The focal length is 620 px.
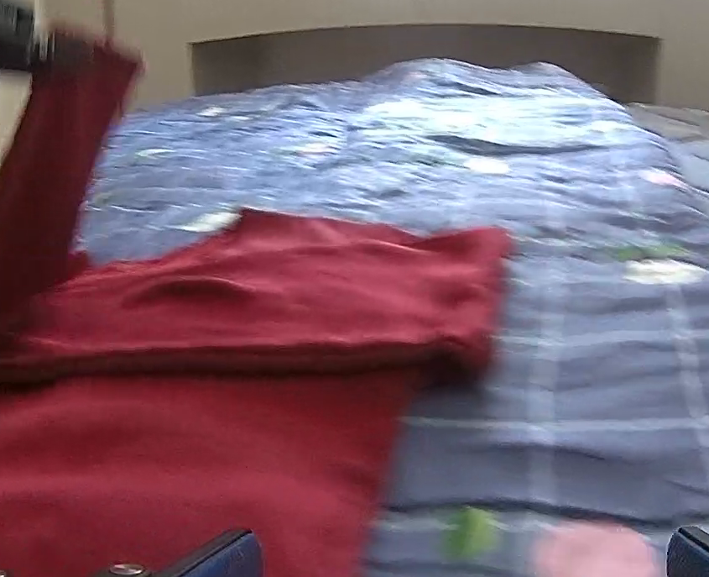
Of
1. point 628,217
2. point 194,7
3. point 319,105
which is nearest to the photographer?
point 628,217

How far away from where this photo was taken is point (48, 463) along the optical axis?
8.99 inches

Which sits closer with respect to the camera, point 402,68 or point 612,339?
point 612,339

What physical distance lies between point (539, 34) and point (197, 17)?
0.990 metres

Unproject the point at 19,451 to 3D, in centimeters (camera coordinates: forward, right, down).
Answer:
(23.8, -14.8, 6.3)

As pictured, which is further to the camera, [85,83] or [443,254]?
[443,254]

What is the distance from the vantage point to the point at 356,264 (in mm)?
348

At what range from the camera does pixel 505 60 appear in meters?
1.712

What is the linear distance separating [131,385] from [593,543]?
0.676 ft

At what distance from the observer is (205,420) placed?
240 millimetres

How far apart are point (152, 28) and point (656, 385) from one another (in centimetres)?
188.7

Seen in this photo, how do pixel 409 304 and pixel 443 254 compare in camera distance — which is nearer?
pixel 409 304

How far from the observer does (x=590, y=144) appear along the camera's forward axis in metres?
0.630

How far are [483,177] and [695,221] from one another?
190 millimetres

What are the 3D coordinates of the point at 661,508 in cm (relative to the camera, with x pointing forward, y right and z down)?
(18.3, 10.2, 7.3)

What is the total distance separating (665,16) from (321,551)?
1742 millimetres

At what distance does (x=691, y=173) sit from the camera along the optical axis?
0.687 m

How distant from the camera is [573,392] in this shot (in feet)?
0.811

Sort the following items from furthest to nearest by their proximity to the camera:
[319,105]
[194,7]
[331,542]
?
[194,7]
[319,105]
[331,542]

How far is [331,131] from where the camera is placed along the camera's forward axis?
0.839 m

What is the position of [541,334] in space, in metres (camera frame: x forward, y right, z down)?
(0.294, 0.090, 0.022)

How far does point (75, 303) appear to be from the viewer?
359 mm

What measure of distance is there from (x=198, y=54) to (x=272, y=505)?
1.869 m
